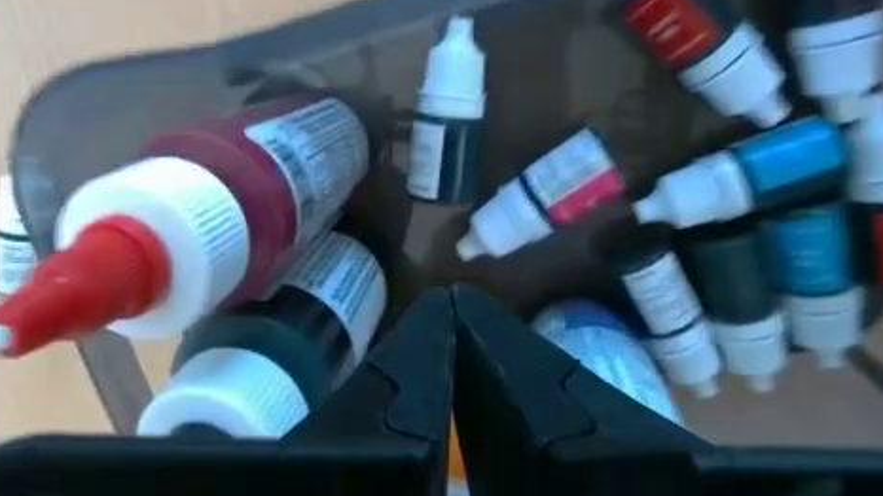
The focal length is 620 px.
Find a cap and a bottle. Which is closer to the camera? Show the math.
Cap: pixel (453, 86), depth ≈ 16.5 cm
Bottle: pixel (184, 228), depth ≈ 10.2 cm
Comparison: 10.2 < 16.5
Closer to the camera: bottle
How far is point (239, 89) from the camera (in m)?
0.193
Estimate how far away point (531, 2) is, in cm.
17.2
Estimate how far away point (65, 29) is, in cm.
19.8
